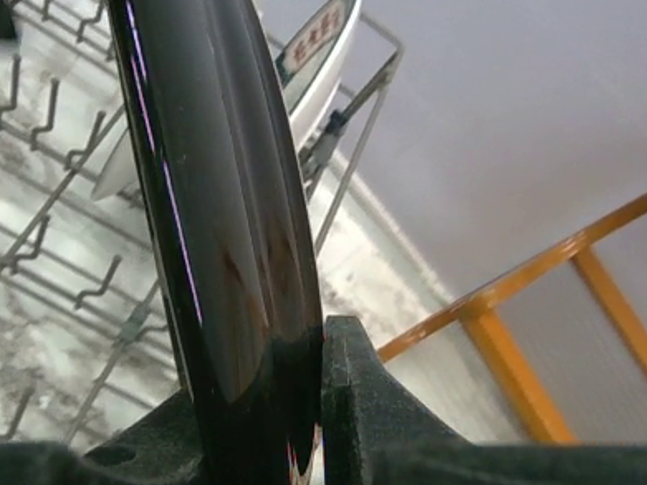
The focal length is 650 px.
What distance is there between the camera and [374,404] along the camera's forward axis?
9.1 cm

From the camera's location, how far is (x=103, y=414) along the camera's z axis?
16.84 inches

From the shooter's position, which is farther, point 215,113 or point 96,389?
point 96,389

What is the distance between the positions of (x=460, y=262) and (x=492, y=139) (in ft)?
0.42

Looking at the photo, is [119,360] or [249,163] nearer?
[249,163]

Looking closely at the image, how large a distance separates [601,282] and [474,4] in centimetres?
22.6

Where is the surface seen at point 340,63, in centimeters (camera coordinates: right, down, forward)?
(0.9, -9.6, 35.1)

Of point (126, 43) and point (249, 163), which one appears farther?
point (249, 163)

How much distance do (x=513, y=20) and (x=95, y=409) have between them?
0.40 metres

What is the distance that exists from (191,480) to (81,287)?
429 mm

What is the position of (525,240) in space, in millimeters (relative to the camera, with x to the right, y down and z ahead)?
(170, -1, 547)

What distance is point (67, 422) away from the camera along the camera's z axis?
41.6 centimetres

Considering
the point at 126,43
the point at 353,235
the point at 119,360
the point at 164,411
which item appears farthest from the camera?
the point at 353,235

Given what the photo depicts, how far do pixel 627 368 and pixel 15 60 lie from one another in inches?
20.42

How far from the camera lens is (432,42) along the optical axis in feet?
1.69

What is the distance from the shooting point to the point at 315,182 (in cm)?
52.4

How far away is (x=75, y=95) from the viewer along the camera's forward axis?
520mm

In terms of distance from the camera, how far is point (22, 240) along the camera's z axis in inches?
17.49

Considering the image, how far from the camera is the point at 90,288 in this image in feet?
1.51

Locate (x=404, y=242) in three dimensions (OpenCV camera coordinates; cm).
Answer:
(7.8, 0.0, 62.9)

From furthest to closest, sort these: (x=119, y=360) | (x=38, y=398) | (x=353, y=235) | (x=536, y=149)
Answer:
(x=353, y=235) → (x=536, y=149) → (x=119, y=360) → (x=38, y=398)

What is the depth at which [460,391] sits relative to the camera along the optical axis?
57.5 cm
